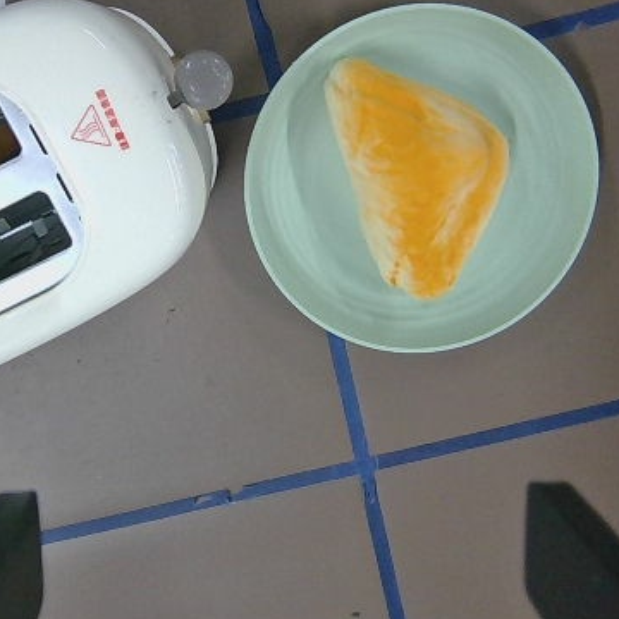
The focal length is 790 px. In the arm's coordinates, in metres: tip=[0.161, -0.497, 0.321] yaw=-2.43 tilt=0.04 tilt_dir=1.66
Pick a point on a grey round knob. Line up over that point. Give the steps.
Grey round knob: pixel (202, 76)
Spot straight below the gripper: (254, 250)
Offset right in the picture ≈ -0.021 m
Offset up in the picture ≈ 0.093 m
Picture right, in the arm's axes = (cos(yaw), sin(yaw)) = (cos(-2.43), sin(-2.43)) = (-0.757, -0.653)
Picture up, in the arm's axes = (-sin(yaw), cos(yaw)) = (0.653, -0.757)
Move = offset right × picture right + offset up × picture up = -0.021 × (-0.757, -0.653) + 0.093 × (0.653, -0.757) = (0.077, -0.057) m
Goal = tip + move = (0.161, -0.497) + (0.077, -0.057) = (0.238, -0.554) m
Distance to move = √(0.077² + (-0.057)²) = 0.096 m
Lined up to begin with (within 0.02 m)? 0.096 ≥ 0.02, so no
